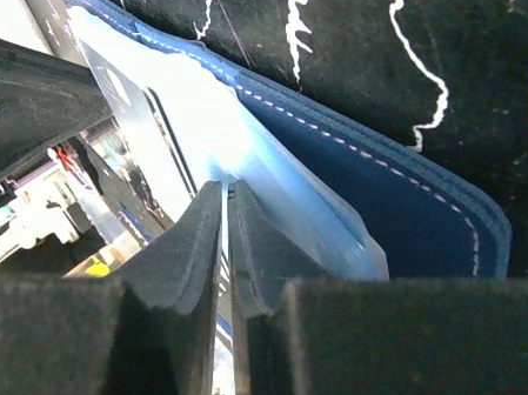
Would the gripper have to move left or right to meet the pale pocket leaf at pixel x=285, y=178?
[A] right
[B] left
[A]
